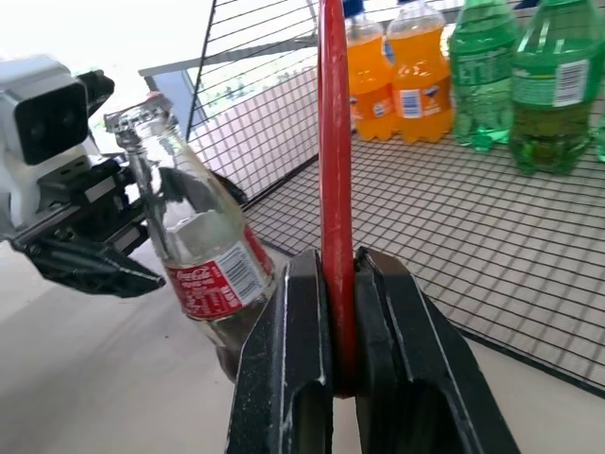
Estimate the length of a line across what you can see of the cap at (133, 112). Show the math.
Real size ≈ 3.0 cm
Opposite edges: (104, 121), (170, 102)
Size in pixels = √((170 - 104)² + (121 - 102)²) = 69 px
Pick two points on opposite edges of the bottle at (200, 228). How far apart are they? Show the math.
Real size ≈ 4.6 cm
Opposite edges: (158, 254), (237, 206)
Size in pixels = √((237 - 158)² + (254 - 206)²) = 92 px
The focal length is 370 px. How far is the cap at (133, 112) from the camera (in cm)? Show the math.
Distance = focal length · real size / size in pixels = 370 · 3.0 / 69 = 16.1 cm
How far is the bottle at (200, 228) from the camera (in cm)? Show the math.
Distance = focal length · real size / size in pixels = 370 · 4.6 / 92 = 18.5 cm
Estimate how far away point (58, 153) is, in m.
0.202
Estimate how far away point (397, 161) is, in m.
0.403
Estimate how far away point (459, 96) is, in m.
0.356
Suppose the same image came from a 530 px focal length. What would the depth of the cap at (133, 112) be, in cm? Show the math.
Distance = focal length · real size / size in pixels = 530 · 3.0 / 69 = 23.0 cm
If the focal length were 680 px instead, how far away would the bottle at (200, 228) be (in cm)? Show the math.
Distance = focal length · real size / size in pixels = 680 · 4.6 / 92 = 34.0 cm
